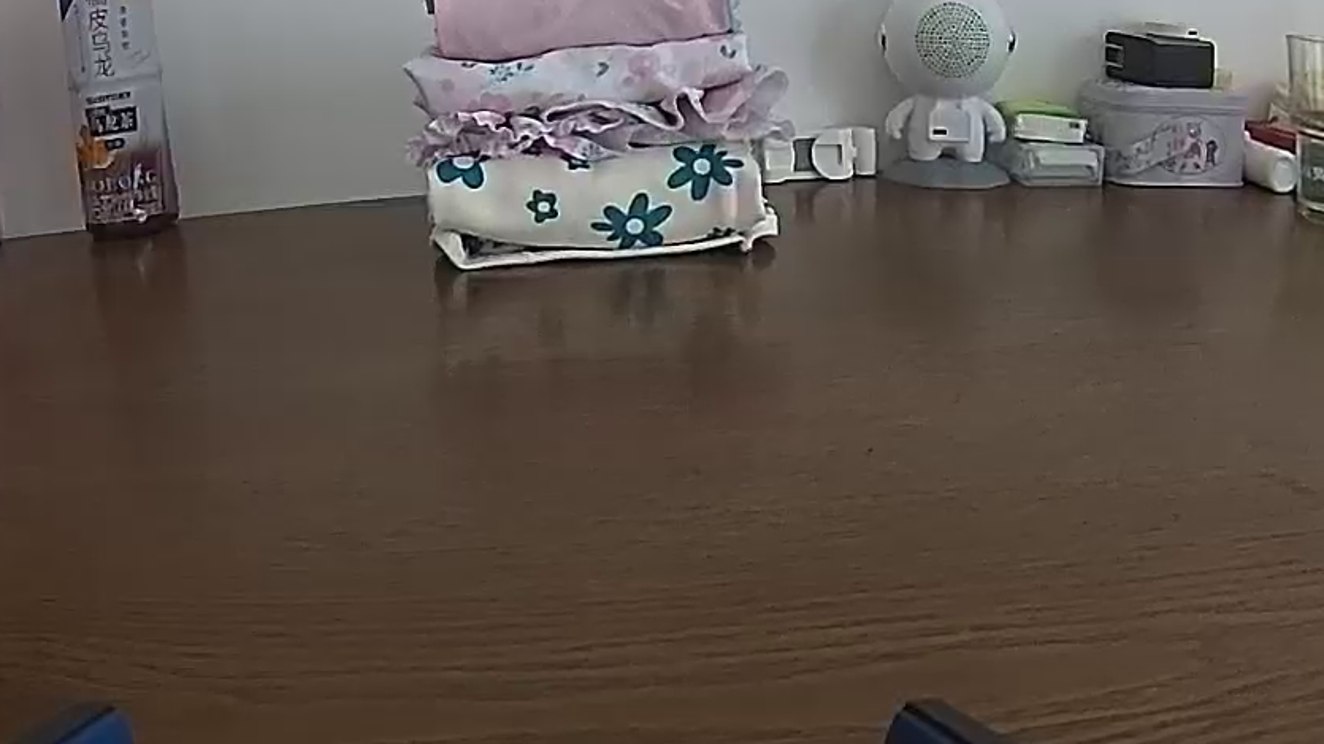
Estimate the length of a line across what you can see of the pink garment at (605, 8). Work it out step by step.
Real size ≈ 14.4 cm
Edges: (433, 13), (731, 6)
Size in the image = √((731 - 433)² + (13 - 6)²) = 298 px
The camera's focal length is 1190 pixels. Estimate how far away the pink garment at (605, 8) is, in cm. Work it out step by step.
Depth = focal length × real size / size in the image = 1190 × 14.4 / 298 = 57.5 cm
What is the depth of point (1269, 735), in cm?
19.3
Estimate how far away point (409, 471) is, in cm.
35.1
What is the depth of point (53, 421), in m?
0.419
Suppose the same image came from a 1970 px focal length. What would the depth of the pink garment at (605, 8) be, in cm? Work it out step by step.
Depth = focal length × real size / size in the image = 1970 × 14.4 / 298 = 95.2 cm
